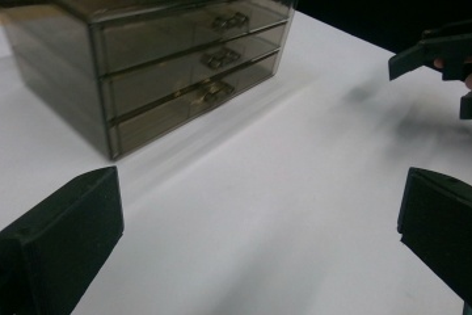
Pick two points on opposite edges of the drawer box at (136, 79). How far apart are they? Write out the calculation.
Actual size ~ 23.6 cm
Endpoints: (24, 79), (264, 79)
Apparent size = 264 - 24 = 240 px
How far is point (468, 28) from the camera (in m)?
0.289
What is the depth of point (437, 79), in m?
0.456
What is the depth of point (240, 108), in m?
0.298
